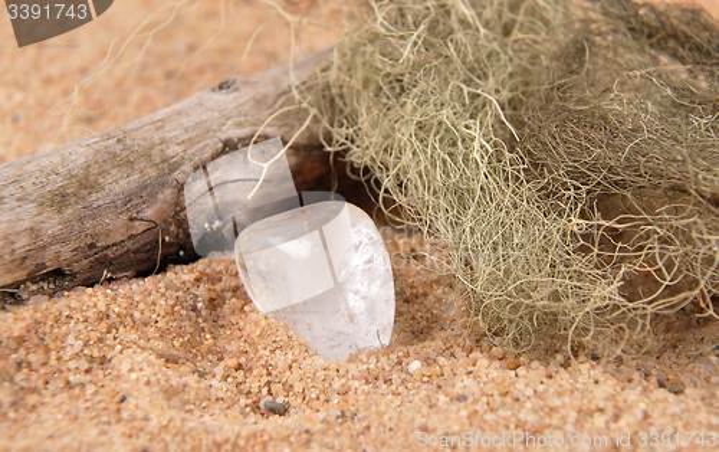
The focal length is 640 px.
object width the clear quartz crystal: 1.8cm
